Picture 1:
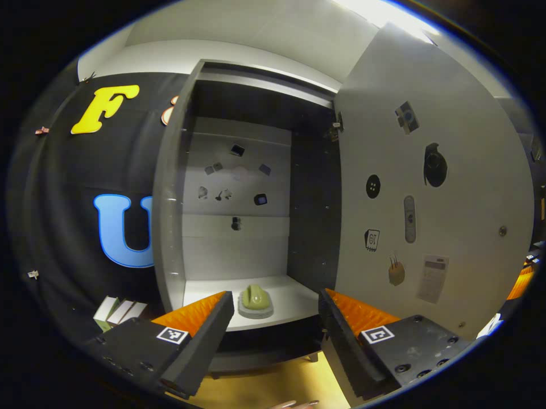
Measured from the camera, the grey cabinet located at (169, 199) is 29.2 cm away.
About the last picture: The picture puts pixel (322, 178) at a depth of 46.6 cm.
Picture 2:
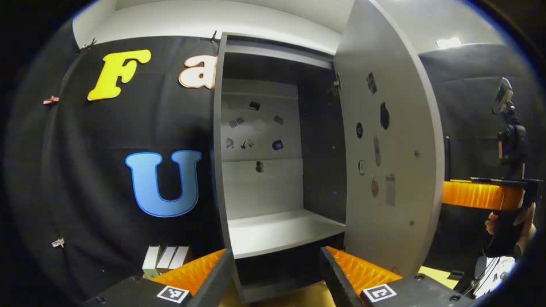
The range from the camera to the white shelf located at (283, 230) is 50.3 cm.
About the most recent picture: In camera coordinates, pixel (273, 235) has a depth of 47.6 cm.
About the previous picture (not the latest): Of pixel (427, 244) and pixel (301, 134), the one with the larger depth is pixel (301, 134).
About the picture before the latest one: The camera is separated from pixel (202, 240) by 52.1 cm.
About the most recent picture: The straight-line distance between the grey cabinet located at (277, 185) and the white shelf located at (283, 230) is 24.2 cm.
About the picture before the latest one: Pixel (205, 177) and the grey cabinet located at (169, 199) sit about 26.2 cm from each other.
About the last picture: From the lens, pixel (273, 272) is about 49.4 cm away.
